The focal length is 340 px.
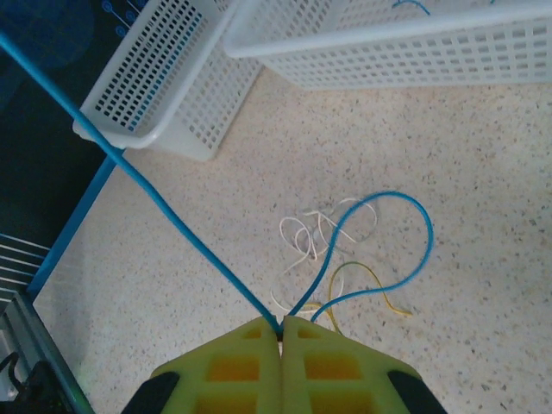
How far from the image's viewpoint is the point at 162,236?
1.465 feet

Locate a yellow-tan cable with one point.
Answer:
(370, 271)

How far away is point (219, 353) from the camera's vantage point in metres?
0.072

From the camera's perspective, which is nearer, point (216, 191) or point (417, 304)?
point (417, 304)

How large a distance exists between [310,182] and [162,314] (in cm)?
22.6

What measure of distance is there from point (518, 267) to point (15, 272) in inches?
29.59

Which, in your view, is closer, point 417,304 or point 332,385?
point 332,385

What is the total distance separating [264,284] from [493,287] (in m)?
0.189

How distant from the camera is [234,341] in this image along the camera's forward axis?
7.7 centimetres

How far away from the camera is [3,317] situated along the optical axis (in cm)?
60.1

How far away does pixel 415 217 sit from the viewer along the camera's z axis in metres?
0.274

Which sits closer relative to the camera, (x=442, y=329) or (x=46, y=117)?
(x=442, y=329)

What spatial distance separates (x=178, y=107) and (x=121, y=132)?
24.7cm

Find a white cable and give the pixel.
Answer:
(306, 235)

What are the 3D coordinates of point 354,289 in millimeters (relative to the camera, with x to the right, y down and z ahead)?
(63, 65, 278)

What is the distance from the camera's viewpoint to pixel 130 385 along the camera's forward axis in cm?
36.7

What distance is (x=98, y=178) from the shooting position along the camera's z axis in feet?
2.102

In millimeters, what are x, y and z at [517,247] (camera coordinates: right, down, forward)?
(164, 25, 227)

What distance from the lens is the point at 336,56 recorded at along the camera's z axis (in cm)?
29.4
